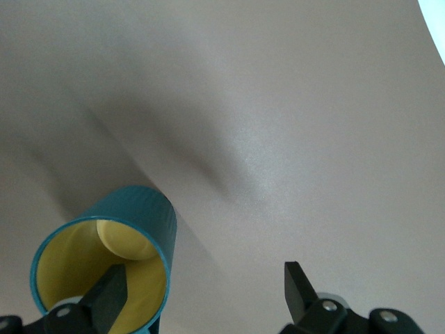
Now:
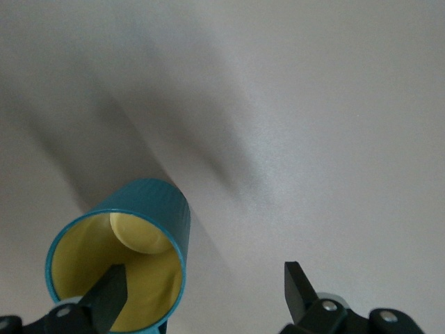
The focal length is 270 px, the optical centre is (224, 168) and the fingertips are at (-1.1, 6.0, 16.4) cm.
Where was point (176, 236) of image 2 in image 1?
[161, 242]
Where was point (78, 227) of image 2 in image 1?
[64, 235]
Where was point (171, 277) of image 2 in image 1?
[158, 282]
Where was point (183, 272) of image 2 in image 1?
[168, 276]
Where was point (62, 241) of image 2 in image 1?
[48, 249]
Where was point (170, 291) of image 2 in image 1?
[156, 295]
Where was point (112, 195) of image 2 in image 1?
[96, 203]
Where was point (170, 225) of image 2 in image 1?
[154, 231]
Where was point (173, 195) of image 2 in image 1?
[158, 201]
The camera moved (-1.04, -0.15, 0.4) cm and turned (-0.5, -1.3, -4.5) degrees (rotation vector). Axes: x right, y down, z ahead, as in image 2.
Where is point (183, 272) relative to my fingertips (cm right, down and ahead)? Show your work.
Same point in image 1: (168, 276)
Lens distortion: small
Corrected for the turn = (168, 276) rotated by (0.5, 1.3, 4.5) degrees = (166, 268)
Parallax in x = 166 - 183 = -17 px
Pixels from centre = 166 - 224 = -58 px
Depth = (focal length * move right - pixels from centre * move ahead) / parallax = (270 * (-1.04) - (-58) * 0.4) / (-17) = (-280.8 - (-23.2)) / (-17) = -257.6 / (-17) = 15.2 cm
Right of the camera = (x - centre x) * depth / focal length = (183 - 224) * 15.2 / 270 = -2.3 cm
Down from the camera = (y - centre y) * depth / focal length = (272 - 168) * 15.2 / 270 = 5.9 cm
Offset = (right, down, depth) - fingertips = (-2.3, 5.9, 15.2) - (-1.1, 6.0, 16.4) = (-1.2, -0.1, -1.2) cm
Between the fingers? yes
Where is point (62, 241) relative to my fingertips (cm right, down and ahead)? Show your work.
Same point in image 1: (48, 249)
Lens distortion: small, but the shift is too small to rely on once the turn is undone
Estimated depth: about 16.1 cm
Right of the camera = (x - centre x) * depth / focal length = (62 - 224) * 16.1 / 270 = -9.7 cm
Down from the camera = (y - centre y) * depth / focal length = (241 - 168) * 16.1 / 270 = 4.4 cm
Offset = (right, down, depth) - fingertips = (-9.7, 4.4, 16.1) - (-1.1, 6.0, 16.4) = (-8.6, -1.6, -0.3) cm
Between the fingers? no
